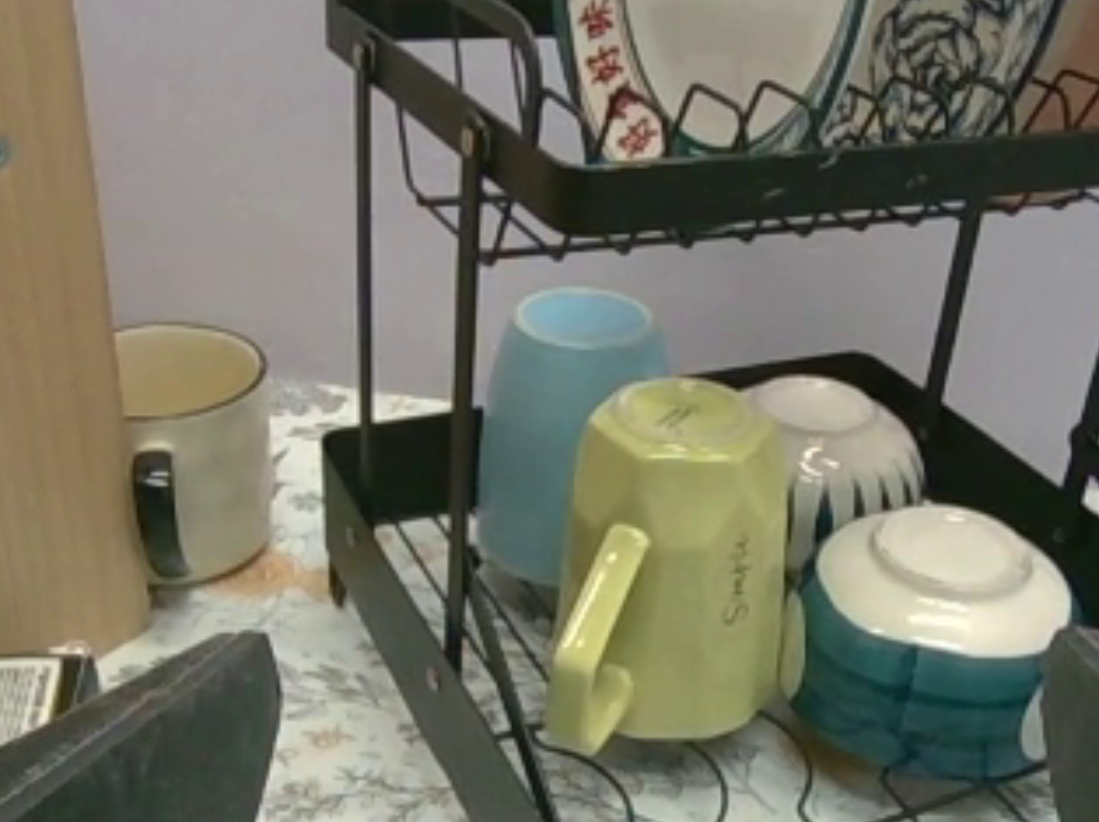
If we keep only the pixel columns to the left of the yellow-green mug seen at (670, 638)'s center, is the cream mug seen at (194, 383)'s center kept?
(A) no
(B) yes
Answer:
B
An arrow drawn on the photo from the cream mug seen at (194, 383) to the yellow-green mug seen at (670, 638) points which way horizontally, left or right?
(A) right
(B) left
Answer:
A
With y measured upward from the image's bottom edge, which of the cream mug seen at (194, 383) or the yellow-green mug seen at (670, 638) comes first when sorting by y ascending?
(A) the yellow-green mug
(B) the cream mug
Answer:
A
